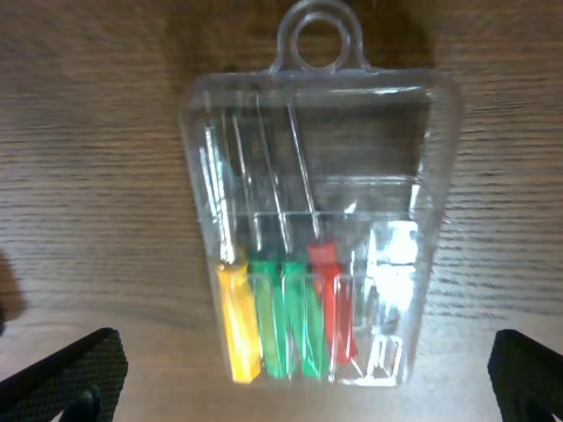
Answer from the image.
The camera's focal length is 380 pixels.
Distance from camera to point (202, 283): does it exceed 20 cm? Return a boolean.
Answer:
false
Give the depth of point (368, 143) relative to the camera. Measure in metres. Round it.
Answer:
0.12 m
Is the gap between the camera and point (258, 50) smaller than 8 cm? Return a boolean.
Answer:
false
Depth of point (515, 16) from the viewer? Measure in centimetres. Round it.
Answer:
10 cm
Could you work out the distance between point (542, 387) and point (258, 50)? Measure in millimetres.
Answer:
104 mm
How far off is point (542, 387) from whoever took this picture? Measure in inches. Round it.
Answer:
3 in
